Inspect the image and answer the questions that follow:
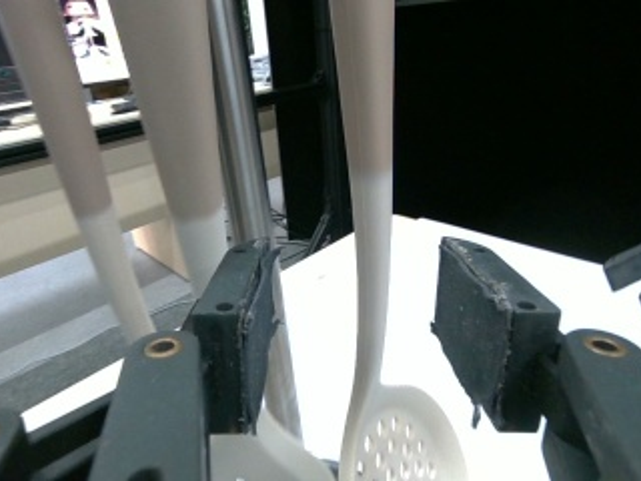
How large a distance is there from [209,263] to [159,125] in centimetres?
3.5

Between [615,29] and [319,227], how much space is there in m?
1.06

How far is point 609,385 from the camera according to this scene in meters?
0.06

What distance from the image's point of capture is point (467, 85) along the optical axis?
1.25 meters

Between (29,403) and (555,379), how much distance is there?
5.286 ft

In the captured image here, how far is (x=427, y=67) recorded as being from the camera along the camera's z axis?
130.7cm

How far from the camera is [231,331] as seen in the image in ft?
0.24

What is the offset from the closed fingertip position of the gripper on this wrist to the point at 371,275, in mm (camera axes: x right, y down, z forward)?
(8, 5, 38)

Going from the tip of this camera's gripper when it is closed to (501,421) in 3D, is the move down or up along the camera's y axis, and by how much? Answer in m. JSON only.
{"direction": "down", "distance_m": 0.025}

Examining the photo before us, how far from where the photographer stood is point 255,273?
9.1cm

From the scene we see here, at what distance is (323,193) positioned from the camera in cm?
167.0

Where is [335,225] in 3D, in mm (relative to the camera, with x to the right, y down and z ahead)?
(58, -58, 1679)

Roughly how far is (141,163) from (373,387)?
5.206 ft

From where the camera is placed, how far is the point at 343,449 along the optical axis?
192 mm

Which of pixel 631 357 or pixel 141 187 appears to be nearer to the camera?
pixel 631 357

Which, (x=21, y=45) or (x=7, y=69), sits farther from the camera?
(x=7, y=69)

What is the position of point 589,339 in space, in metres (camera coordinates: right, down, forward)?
(0.043, 0.016, 0.069)

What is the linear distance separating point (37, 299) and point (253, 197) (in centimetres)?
206.3

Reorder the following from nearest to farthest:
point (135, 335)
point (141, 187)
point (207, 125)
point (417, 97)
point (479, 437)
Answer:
point (207, 125) < point (135, 335) < point (479, 437) < point (417, 97) < point (141, 187)

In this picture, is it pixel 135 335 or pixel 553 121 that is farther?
pixel 553 121

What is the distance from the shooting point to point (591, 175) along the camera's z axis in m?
1.12

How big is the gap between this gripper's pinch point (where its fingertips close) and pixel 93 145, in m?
0.09

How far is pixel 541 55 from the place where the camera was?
109.7 centimetres

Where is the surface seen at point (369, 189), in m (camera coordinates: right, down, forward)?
(0.015, -0.016, 0.133)

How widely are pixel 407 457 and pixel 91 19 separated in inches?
73.04

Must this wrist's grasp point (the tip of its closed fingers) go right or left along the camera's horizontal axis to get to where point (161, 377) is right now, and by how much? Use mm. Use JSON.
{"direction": "left", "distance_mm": 32}

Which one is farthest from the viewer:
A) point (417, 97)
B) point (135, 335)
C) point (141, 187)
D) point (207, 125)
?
point (141, 187)
